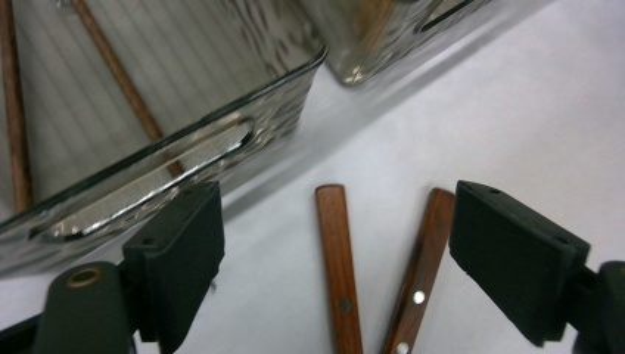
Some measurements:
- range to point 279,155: 18.0 cm
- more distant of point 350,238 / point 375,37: point 350,238
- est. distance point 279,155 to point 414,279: 9.9 cm
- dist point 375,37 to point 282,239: 11.0 cm
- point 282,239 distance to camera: 17.2 cm
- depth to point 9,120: 16.0 cm
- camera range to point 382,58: 17.2 cm
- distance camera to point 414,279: 17.0 cm
